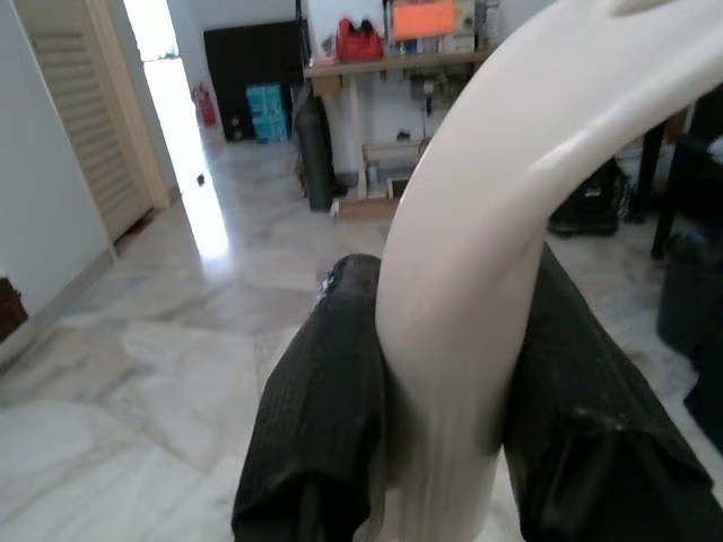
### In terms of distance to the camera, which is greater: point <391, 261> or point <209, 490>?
point <209, 490>

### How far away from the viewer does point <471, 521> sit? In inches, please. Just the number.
3.3

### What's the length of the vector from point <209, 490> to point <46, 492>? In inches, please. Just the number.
14.0

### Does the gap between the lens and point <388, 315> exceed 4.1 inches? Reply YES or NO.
NO

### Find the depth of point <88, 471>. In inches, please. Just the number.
39.5

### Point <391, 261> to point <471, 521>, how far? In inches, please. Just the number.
2.2

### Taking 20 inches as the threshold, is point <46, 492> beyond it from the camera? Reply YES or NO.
YES

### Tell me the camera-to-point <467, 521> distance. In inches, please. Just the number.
3.3

